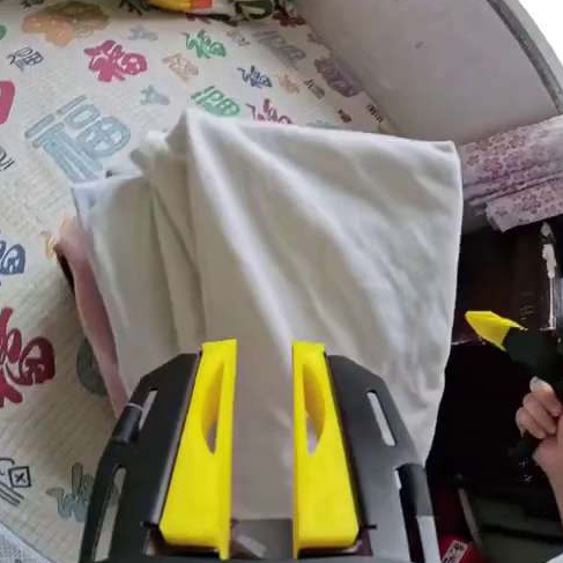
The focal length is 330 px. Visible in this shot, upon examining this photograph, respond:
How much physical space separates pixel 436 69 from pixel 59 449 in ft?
3.900

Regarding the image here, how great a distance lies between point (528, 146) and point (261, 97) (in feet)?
2.129

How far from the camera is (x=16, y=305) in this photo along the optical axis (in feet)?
1.017

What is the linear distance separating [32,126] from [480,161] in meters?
0.953

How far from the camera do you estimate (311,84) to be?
0.807m

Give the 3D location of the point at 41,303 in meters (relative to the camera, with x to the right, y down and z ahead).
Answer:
(-0.290, 0.016, 0.328)

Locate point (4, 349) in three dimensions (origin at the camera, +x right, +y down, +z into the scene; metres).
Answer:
(-0.323, 0.066, 0.287)

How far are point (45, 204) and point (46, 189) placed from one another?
0.079 feet

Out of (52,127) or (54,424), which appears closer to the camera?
(54,424)

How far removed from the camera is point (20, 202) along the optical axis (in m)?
0.342

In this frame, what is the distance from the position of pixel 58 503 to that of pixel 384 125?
3.796ft

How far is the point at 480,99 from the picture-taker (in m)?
0.766

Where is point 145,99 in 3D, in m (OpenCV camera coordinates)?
(-0.230, -0.327, 0.501)

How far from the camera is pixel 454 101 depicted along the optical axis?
81.1cm

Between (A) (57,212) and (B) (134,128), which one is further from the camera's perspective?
(B) (134,128)

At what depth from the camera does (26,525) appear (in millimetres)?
230

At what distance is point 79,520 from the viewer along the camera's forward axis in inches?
10.63

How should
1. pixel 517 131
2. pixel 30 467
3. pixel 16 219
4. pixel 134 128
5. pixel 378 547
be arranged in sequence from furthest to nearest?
pixel 517 131
pixel 134 128
pixel 16 219
pixel 30 467
pixel 378 547

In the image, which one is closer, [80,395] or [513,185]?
[80,395]

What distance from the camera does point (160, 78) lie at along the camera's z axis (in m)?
0.537

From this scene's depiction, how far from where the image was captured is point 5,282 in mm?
308

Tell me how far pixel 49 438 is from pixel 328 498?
1.257 feet

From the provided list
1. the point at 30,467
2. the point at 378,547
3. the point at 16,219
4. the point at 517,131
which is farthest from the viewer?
the point at 517,131
